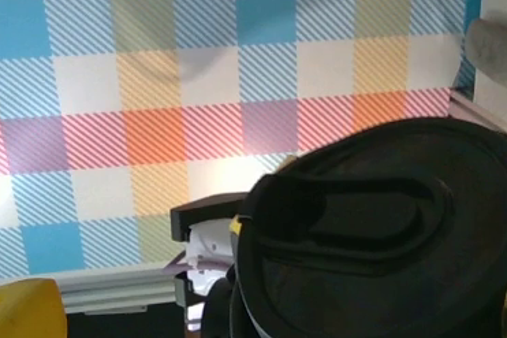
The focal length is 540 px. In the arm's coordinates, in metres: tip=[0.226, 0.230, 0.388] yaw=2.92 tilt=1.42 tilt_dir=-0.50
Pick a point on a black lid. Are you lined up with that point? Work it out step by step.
Black lid: pixel (381, 247)
Spot straight below the gripper: right of the image
Gap right in the image ≈ -0.051 m
Gap up in the image ≈ -0.017 m
Image right, in the arm's axes = (cos(yaw), sin(yaw)) = (cos(2.92), sin(2.92)) = (-0.976, 0.220)
Image up, in the arm's axes = (-sin(yaw), cos(yaw)) = (-0.220, -0.976)
Move = gap right * image right + gap up * image up = -0.051 * (-0.976, 0.220) + (-0.017) * (-0.220, -0.976) = (0.054, 0.005) m
New position = tip + move = (0.226, 0.230) + (0.054, 0.005) = (0.280, 0.235) m
Distance to move = sqrt(0.054^2 + 0.005^2) = 0.054 m
Lined up (within 0.02 m)? 0.054 >= 0.02, so no
